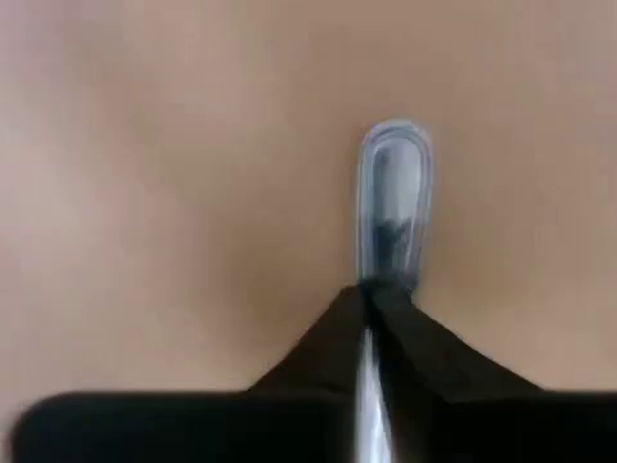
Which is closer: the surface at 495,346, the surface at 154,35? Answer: surface at 154,35
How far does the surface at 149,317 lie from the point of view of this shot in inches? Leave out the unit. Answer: 3.6
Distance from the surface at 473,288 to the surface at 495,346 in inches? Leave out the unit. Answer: 0.7
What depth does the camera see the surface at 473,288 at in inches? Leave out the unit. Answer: 3.8
